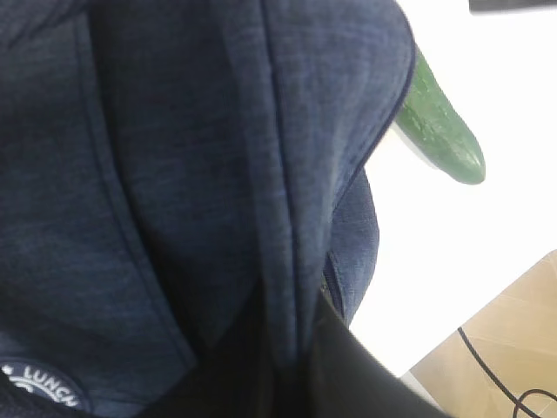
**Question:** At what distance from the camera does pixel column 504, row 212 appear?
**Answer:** 15.1 inches

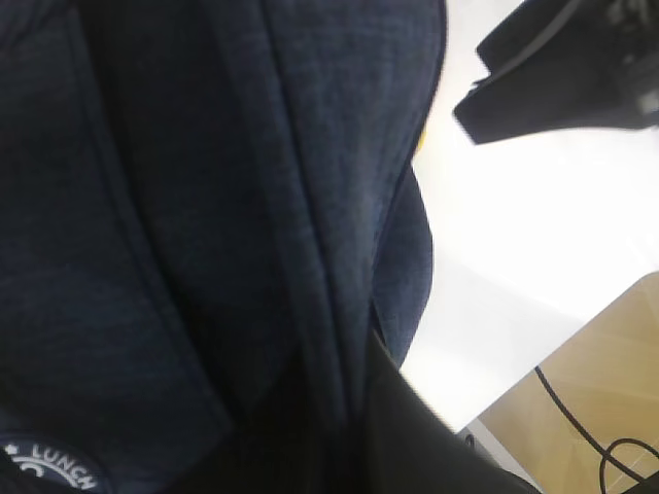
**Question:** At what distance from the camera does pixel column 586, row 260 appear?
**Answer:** 15.2 inches

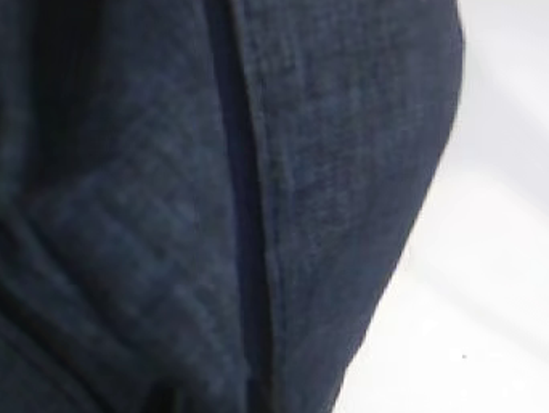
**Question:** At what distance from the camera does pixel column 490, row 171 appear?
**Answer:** 16.0 inches

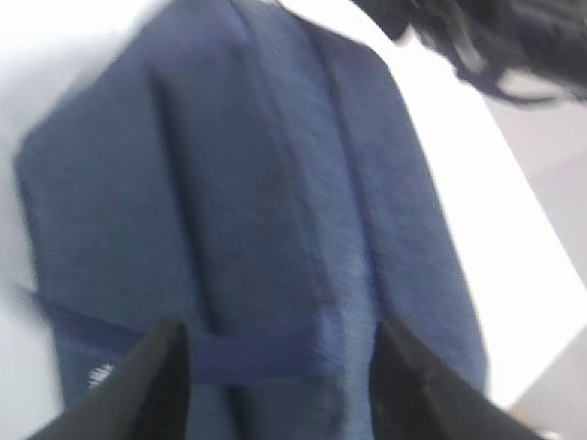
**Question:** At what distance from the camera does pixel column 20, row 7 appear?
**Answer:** 14.0 inches

